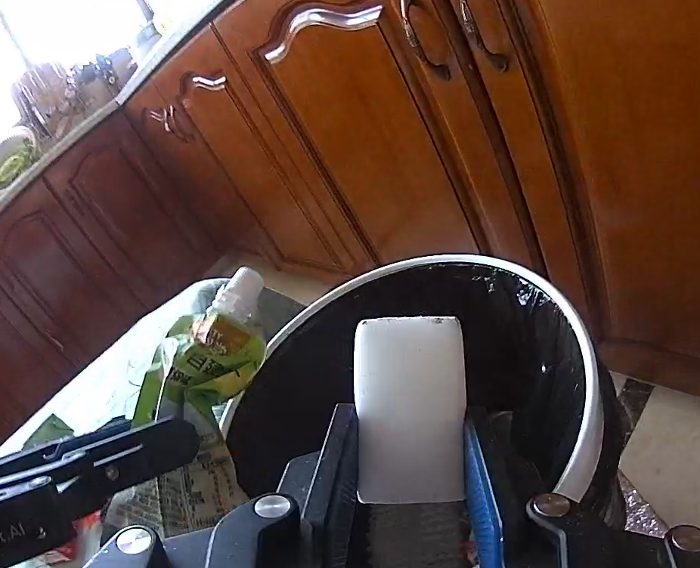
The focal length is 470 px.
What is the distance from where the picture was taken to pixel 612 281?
1.636ft

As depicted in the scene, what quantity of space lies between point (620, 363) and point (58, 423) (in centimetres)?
71.3

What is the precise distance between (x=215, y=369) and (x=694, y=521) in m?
0.61

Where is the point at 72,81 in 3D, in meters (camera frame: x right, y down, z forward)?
(-1.148, -0.815, 1.512)

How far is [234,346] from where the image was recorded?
0.20 meters

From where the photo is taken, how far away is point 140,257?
4.987ft

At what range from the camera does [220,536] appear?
0.07 metres

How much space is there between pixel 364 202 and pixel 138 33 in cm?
128.3

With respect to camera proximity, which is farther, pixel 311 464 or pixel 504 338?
pixel 504 338

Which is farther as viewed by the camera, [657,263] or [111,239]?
[111,239]

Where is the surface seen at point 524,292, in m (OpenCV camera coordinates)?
(0.088, 0.004, 0.225)

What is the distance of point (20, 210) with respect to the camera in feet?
4.05

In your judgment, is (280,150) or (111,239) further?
(111,239)

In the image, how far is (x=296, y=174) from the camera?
2.835ft

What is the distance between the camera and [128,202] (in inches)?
57.35

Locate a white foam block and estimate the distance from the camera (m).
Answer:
(410,406), 0.109 m

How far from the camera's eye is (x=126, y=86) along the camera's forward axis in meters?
1.19

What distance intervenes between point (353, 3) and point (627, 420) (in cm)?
67.4
